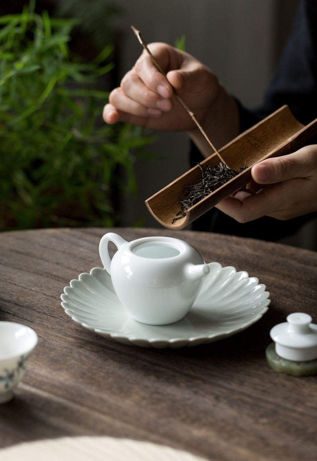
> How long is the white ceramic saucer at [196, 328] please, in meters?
0.176
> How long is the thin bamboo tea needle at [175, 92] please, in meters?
0.176
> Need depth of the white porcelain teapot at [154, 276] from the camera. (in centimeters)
57.7
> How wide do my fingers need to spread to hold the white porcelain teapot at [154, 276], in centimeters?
9.0
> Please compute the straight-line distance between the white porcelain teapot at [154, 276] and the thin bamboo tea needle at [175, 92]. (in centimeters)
28.6
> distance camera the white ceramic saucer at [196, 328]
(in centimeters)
59.4
